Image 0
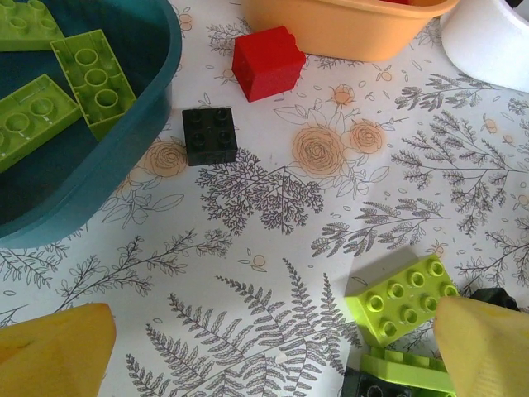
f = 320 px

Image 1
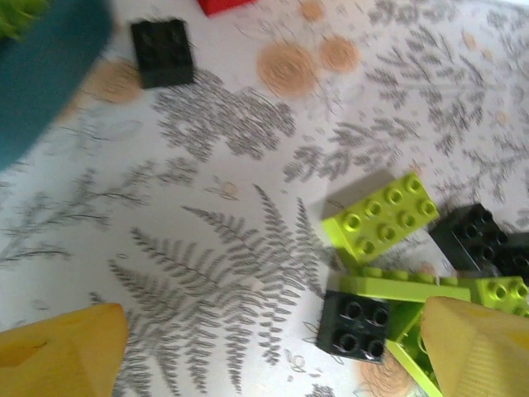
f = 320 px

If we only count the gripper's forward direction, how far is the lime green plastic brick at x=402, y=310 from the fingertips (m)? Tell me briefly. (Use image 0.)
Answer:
Looks like 0.073 m.
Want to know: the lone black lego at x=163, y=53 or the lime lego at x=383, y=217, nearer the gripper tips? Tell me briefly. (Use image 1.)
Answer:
The closer one is the lime lego.
